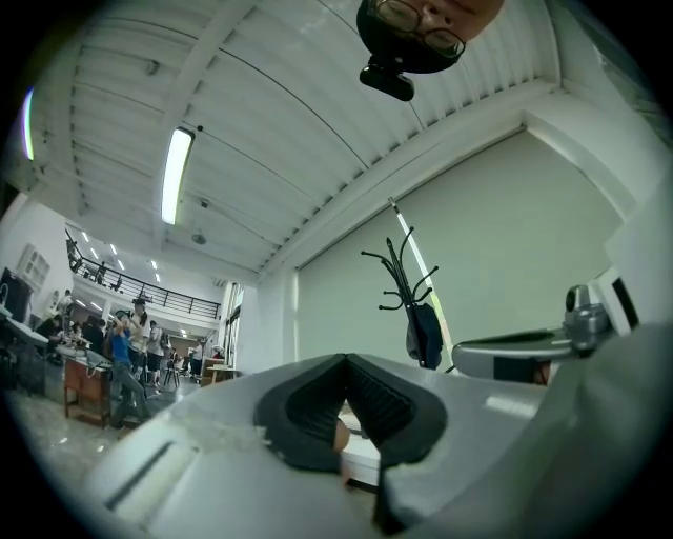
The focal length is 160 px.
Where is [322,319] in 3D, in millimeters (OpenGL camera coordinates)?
(-211, -537, -1751)

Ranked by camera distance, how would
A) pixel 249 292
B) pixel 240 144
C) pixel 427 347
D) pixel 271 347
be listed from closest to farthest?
1. pixel 427 347
2. pixel 240 144
3. pixel 271 347
4. pixel 249 292

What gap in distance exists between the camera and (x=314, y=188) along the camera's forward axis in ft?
5.405

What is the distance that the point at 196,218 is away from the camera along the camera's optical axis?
5.320 feet

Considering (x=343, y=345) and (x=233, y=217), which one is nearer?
(x=343, y=345)

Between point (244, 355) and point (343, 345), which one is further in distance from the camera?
point (244, 355)

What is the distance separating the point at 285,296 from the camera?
7.016 ft

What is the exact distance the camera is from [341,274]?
1.759 meters

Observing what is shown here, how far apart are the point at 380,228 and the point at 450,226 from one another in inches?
26.51

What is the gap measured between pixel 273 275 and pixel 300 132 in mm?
2097

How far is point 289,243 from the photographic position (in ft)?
7.397

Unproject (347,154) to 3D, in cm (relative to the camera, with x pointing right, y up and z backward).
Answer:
(6.5, 115.8, -134.6)

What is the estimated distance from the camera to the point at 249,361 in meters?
2.385

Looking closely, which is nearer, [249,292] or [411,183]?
[411,183]

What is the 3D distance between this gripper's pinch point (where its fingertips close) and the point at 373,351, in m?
1.294

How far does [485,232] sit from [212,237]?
315.2cm

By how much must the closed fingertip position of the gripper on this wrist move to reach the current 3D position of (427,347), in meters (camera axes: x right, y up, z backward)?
(0.318, -0.232, -0.413)

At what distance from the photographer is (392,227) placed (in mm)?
1462

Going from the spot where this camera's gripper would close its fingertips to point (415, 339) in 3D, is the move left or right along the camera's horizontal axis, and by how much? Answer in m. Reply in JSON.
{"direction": "right", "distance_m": 0.303}

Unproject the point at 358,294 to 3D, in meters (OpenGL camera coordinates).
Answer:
(0.166, -0.213, -1.520)

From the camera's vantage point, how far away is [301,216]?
195.6 centimetres

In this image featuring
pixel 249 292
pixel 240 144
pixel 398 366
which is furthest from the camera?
pixel 249 292

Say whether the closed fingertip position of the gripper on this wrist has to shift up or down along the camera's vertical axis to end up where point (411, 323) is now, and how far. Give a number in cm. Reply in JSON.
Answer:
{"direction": "down", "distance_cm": 16.8}

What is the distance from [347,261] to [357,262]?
14.2 centimetres

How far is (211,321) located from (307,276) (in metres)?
5.707

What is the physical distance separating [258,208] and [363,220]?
1.281 m

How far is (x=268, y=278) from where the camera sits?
2.694m
